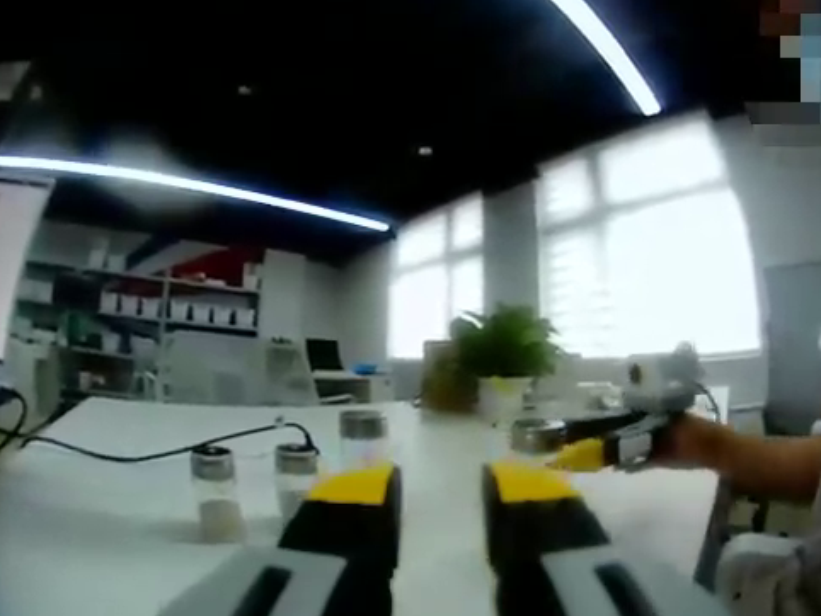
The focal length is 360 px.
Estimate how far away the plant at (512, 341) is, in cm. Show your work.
Real size ≈ 31.7 cm
Endpoints: (453, 341), (551, 341)
Apparent size = 551 - 453 = 98 px
Distance from the camera = focal length · real size / apparent size = 360 · 31.7 / 98 = 116.4 cm
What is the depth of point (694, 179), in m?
1.940
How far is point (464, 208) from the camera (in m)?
3.817
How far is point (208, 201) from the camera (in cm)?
400.4
